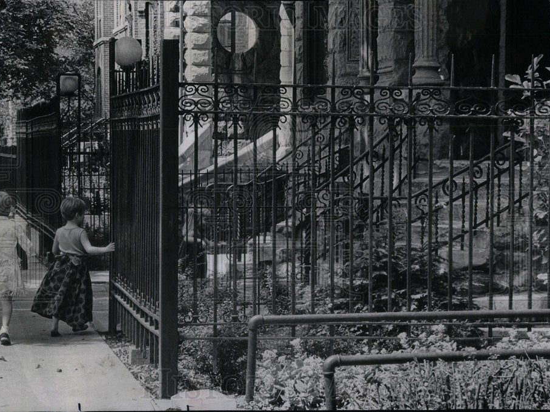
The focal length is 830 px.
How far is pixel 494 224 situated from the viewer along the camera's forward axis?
9205 millimetres

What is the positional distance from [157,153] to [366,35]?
838 cm

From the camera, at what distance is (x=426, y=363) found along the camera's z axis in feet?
15.5

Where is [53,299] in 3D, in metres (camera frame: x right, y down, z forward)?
(-2.06, 0.87, 7.70)

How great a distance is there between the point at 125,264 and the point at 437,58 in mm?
5932

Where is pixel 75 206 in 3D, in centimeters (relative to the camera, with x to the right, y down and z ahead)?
(-185, 1, 770)

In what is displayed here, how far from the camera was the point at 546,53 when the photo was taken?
12.1 m

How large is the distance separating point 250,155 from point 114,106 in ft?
23.7

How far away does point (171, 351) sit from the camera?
5.82 metres

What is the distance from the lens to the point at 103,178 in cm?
1933

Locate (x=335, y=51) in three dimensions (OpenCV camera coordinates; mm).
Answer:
(1047, -2683, 14391)

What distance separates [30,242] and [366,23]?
21.2 ft

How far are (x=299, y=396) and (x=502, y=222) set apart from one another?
171 inches

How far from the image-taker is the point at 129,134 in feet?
23.7

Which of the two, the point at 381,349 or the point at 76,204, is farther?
the point at 76,204

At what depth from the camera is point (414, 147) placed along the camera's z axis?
836 cm

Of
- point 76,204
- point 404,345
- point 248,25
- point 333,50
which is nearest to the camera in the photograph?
point 404,345

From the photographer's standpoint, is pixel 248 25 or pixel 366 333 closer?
pixel 366 333

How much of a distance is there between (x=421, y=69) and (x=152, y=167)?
568 centimetres

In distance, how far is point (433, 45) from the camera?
11.0m

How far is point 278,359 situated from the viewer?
232 inches

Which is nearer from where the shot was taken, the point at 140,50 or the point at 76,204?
the point at 76,204

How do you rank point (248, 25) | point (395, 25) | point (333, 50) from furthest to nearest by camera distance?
point (248, 25)
point (333, 50)
point (395, 25)
